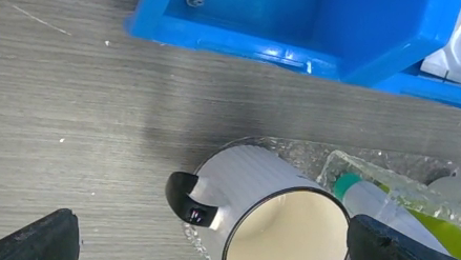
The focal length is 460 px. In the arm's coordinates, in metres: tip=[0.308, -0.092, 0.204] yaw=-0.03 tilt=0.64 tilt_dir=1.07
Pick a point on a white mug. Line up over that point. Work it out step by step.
White mug: pixel (273, 221)
Where the gripper would land: (128, 115)
Error right in the picture ≈ 0.110 m
Error up in the picture ≈ -0.093 m
Picture right, in the arm's axes = (cos(yaw), sin(yaw)) = (cos(-0.03), sin(-0.03)) = (1.000, -0.030)
Picture up, in the arm's axes = (-sin(yaw), cos(yaw)) = (0.030, 1.000)
Move = error right * picture right + error up * picture up = 0.110 * (1.000, -0.030) + (-0.093) * (0.030, 1.000) = (0.107, -0.096) m
New position = tip + move = (0.308, -0.092) + (0.107, -0.096) = (0.415, -0.188) m
Length of the move = sqrt(0.107^2 + (-0.096)^2) = 0.144 m
Already lined up (within 0.02 m)? 0.144 >= 0.02, so no
